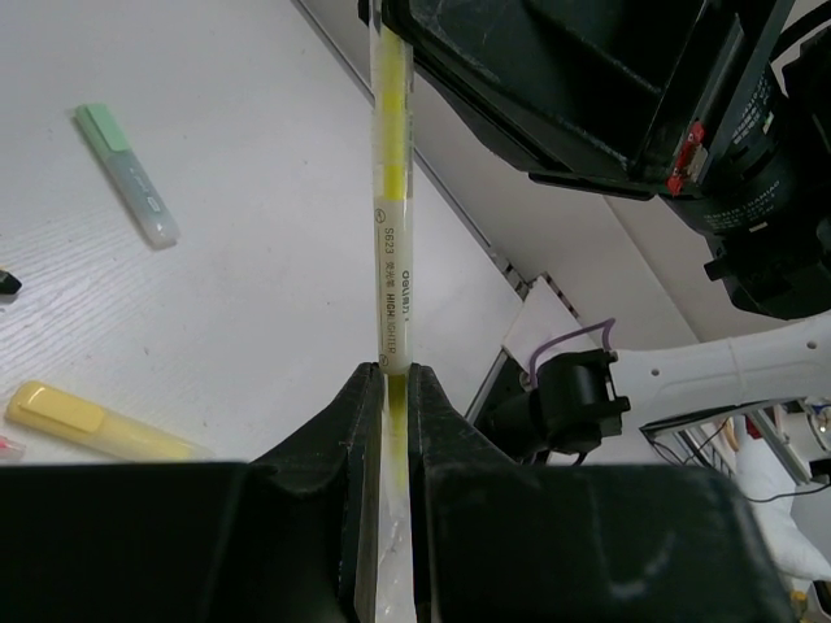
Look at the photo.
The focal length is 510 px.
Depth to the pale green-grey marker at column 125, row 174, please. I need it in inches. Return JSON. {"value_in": 15}
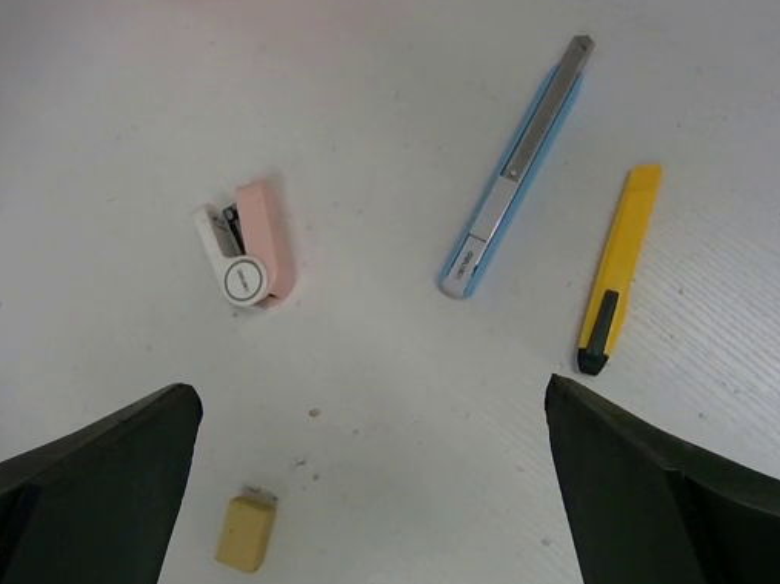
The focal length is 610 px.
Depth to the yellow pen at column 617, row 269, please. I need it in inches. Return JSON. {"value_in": 11}
